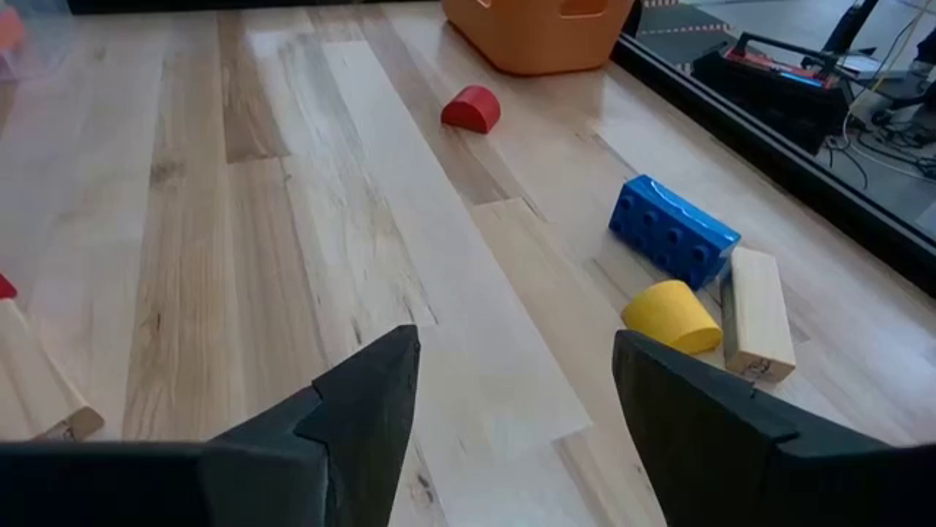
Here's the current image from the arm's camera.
Nudging the blue block at (688, 242) sideways with fingers on its right side in the camera's view: toward the gripper or away from the gripper? toward the gripper
To bring the yellow block at (667, 315) and the gripper together by moving only the yellow block at (667, 315), which way should it go in the camera view: right or left? left
